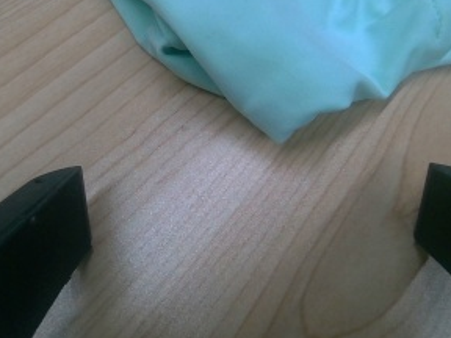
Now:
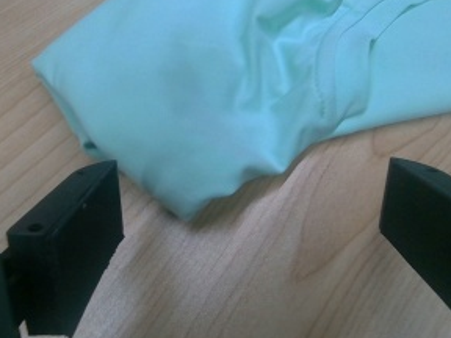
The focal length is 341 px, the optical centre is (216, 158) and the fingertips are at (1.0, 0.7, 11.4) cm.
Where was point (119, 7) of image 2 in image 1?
out of view
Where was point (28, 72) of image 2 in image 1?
out of view
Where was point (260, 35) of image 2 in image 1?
out of view
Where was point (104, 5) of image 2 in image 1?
out of view
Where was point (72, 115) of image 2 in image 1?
[147, 13]
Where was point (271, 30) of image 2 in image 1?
out of view
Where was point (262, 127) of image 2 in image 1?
[360, 48]
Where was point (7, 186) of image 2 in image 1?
[62, 97]
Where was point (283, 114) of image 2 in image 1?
[386, 34]
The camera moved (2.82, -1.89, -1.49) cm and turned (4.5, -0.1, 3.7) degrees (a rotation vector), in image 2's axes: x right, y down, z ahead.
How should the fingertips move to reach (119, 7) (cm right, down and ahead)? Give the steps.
Same point in image 1: out of view, so can't triangulate
Estimated depth ≈ 14.2 cm
Right of the camera = (x - centre x) × depth / focal length = (119 - 216) × 14.2 / 341 = -4.0 cm
Down from the camera = (y - centre y) × depth / focal length = (7 - 158) × 14.2 / 341 = -6.3 cm
Offset = (right, down, depth) - fingertips = (-4.0, -6.3, 14.2) - (1.0, 0.7, 11.4) = (-5.0, -7.0, 2.8) cm
Between the fingers? no
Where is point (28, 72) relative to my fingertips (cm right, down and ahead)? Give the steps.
Same point in image 1: out of view, so can't triangulate
Estimated depth ≈ 15.3 cm
Right of the camera = (x - centre x) × depth / focal length = (28 - 216) × 15.3 / 341 = -8.4 cm
Down from the camera = (y - centre y) × depth / focal length = (72 - 158) × 15.3 / 341 = -3.9 cm
Offset = (right, down, depth) - fingertips = (-8.4, -3.9, 15.3) - (1.0, 0.7, 11.4) = (-9.4, -4.6, 3.9) cm
Between the fingers? no
